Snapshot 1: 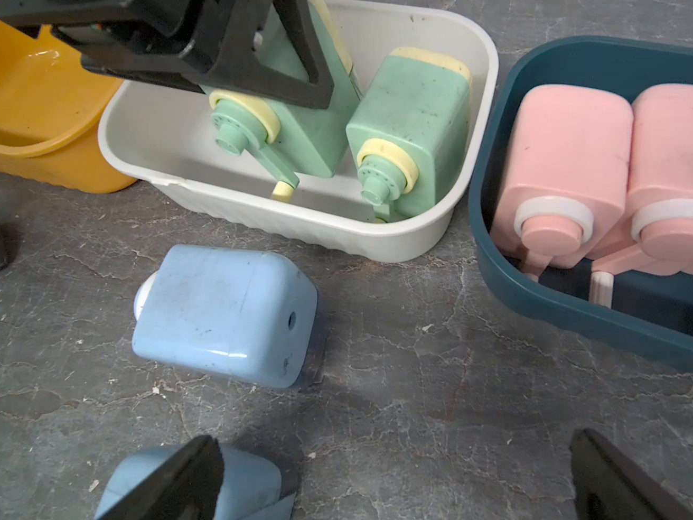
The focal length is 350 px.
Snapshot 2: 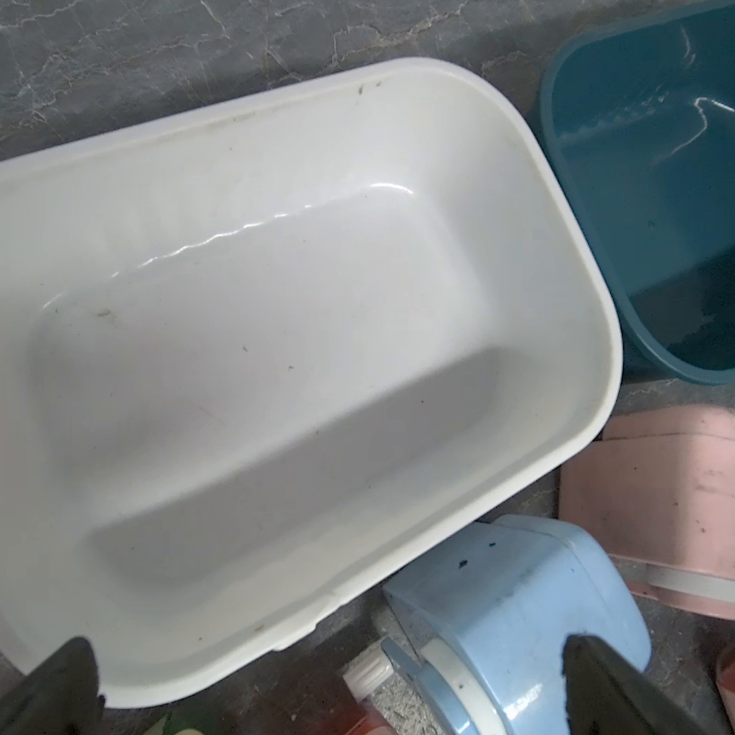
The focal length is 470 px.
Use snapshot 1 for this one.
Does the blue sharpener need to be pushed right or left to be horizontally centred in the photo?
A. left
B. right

B.

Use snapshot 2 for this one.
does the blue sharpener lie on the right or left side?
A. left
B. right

B.

